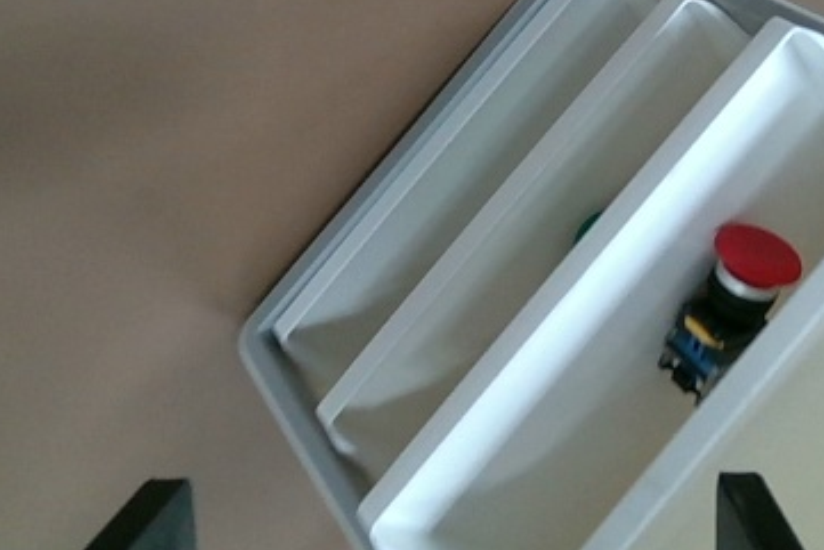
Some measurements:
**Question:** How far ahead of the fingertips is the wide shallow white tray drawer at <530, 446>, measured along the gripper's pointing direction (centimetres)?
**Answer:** about 20.6 centimetres

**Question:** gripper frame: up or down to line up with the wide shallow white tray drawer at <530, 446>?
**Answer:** down

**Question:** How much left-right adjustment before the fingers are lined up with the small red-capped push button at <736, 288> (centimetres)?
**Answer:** right by 10.2 centimetres

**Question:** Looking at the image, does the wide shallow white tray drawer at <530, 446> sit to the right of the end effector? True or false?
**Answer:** true

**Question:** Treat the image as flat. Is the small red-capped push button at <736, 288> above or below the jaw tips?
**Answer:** above

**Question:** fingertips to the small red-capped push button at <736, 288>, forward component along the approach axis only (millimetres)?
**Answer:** about 208 millimetres

